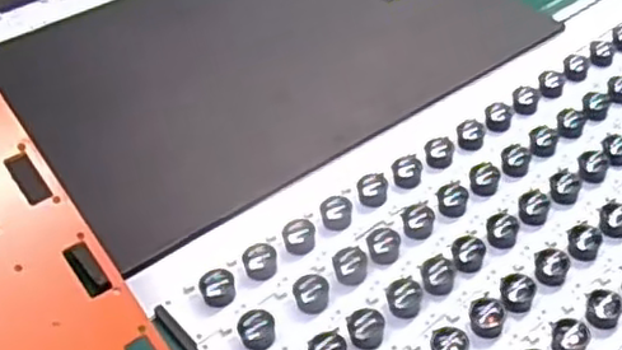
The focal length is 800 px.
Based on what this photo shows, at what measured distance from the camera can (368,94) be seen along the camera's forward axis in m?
0.68

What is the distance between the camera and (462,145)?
0.62m

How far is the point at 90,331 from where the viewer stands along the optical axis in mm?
411

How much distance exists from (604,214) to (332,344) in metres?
0.22

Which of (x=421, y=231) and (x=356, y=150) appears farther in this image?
(x=356, y=150)

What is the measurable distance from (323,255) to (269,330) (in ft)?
0.24

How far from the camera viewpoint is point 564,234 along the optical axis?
546 millimetres

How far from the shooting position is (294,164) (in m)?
0.62

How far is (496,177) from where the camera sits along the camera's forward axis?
0.58m

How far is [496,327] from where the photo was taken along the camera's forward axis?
48.7 centimetres

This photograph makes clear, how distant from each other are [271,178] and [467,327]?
0.648 feet

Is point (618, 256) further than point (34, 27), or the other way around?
point (34, 27)

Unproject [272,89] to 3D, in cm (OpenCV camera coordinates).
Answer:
(-3.1, -7.2, 68.4)

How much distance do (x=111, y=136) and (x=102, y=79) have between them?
82 millimetres

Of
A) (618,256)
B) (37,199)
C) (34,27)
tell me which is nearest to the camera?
(37,199)

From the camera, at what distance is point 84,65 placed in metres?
0.71

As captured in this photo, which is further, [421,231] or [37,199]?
[421,231]

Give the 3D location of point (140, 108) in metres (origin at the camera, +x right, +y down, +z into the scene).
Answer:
(-0.136, -0.053, 0.663)

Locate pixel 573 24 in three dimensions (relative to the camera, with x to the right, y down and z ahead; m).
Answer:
(0.253, -0.144, 0.758)

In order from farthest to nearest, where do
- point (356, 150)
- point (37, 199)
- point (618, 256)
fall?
1. point (356, 150)
2. point (618, 256)
3. point (37, 199)

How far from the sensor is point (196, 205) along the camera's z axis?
1.928 feet

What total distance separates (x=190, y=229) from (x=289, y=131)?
0.13m
